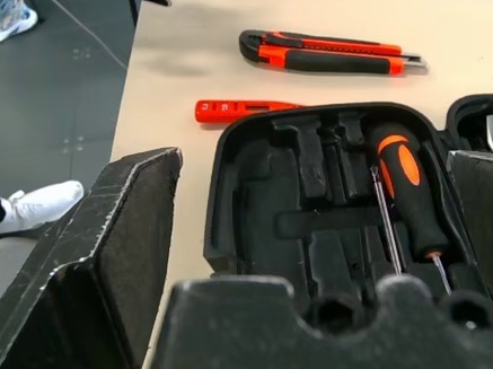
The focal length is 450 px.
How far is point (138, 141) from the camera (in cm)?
32.3
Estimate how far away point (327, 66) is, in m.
0.368
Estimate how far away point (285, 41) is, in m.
0.373
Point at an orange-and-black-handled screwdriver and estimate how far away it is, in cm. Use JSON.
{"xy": [278, 50], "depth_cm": 36.9}
